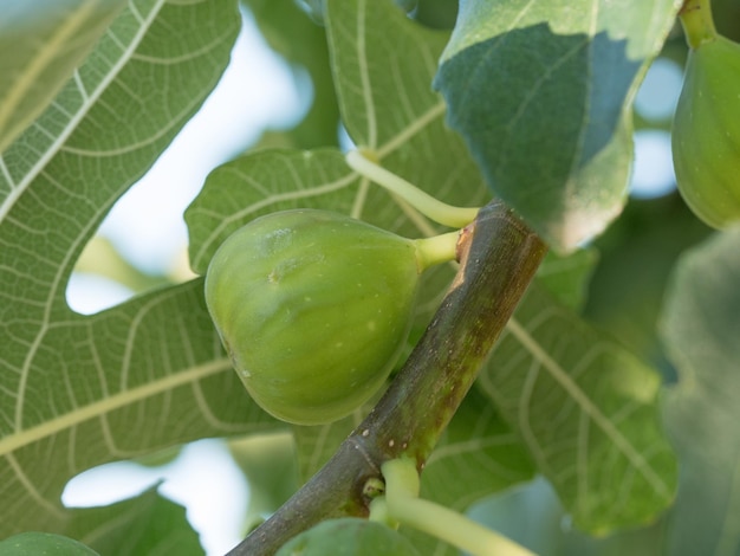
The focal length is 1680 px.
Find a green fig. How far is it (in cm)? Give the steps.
Position in the image: (312, 309)
Edges: (258, 403), (367, 224)
Apparent size = sqrt((367 - 258)^2 + (403 - 224)^2) = 210 px
True size: about 3.9 cm
Depth = focal length * true size / apparent size = 1680 * 3.9 / 210 = 31.2 cm
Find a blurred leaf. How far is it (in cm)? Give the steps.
Position in the image: (582, 414)
Edges: (518, 308), (648, 521)
Apparent size = sqrt((648 - 518)^2 + (521 - 308)^2) = 250 px
True size: about 6.1 cm
Depth = focal length * true size / apparent size = 1680 * 6.1 / 250 = 41.0 cm
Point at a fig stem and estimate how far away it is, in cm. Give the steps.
Position in the image: (410, 192)
Edges: (345, 155), (467, 224)
Apparent size = sqrt((467 - 345)^2 + (224 - 155)^2) = 140 px
True size: about 2.8 cm
Depth = focal length * true size / apparent size = 1680 * 2.8 / 140 = 33.6 cm
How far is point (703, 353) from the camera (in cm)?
46.0
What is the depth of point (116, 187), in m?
0.370
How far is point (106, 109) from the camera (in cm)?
36.3
